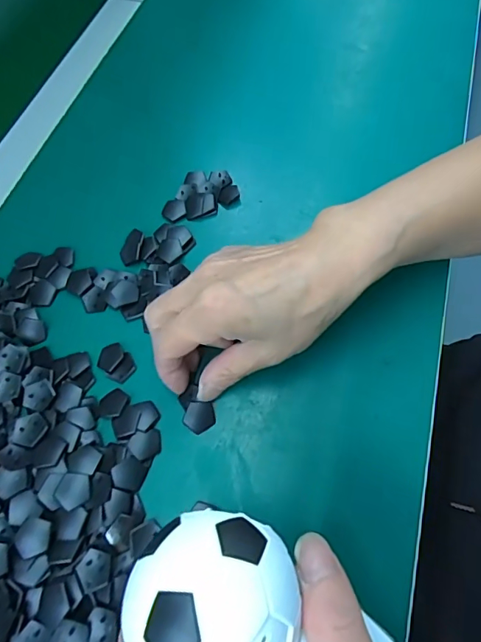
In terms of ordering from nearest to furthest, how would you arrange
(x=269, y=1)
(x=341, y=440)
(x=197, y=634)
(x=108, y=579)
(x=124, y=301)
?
(x=197, y=634)
(x=108, y=579)
(x=341, y=440)
(x=124, y=301)
(x=269, y=1)

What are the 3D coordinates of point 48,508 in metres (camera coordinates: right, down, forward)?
(-0.104, 0.100, 0.259)

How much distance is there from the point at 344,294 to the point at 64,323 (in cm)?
19.4

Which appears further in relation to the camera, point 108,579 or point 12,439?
point 12,439

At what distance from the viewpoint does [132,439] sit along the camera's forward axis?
0.27 metres

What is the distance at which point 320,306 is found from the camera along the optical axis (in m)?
0.23

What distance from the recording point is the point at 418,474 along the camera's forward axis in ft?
0.87

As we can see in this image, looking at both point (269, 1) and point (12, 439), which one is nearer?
point (12, 439)

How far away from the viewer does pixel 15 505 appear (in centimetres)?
25.9

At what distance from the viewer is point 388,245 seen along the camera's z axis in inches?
9.14

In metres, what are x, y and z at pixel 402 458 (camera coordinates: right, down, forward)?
(0.099, 0.082, 0.269)

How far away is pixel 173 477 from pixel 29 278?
0.564 feet

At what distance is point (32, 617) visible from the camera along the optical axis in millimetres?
248

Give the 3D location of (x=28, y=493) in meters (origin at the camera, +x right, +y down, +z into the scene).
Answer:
(-0.116, 0.093, 0.263)

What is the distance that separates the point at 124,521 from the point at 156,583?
108mm

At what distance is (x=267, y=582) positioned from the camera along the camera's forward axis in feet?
0.52

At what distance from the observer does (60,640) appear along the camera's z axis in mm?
241

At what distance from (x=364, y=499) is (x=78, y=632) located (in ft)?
0.52

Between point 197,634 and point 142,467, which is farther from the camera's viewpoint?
point 142,467

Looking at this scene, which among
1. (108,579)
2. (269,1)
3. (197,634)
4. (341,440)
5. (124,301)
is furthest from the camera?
(269,1)

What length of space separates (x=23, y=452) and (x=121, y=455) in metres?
0.06

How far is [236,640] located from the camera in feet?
0.49

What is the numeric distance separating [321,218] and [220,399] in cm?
12.9
